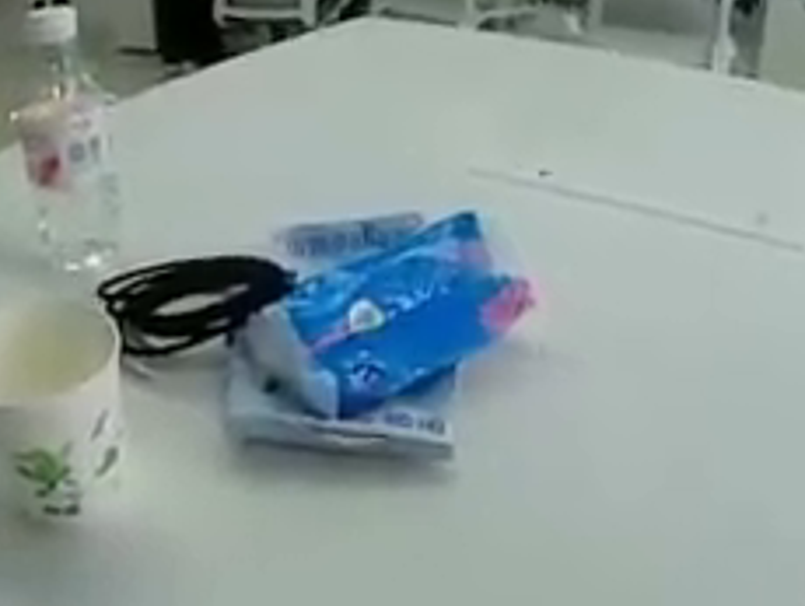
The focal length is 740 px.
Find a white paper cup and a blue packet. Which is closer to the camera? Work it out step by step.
White paper cup: at (40, 362), depth ≈ 29.4 cm
Blue packet: at (376, 327), depth ≈ 35.8 cm
Comparison: 29.4 < 35.8
Closer to the camera: white paper cup
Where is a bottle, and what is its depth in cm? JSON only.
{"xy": [64, 120], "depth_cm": 42.7}
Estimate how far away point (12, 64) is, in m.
4.241
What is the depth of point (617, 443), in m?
0.340
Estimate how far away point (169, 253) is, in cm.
50.5
